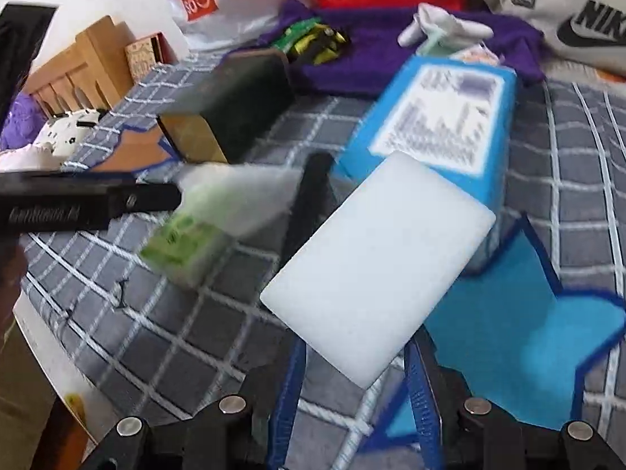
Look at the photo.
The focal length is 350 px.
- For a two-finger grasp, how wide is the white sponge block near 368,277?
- 47 millimetres
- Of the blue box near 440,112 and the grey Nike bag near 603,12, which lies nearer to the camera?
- The blue box
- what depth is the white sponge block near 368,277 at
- 112 millimetres
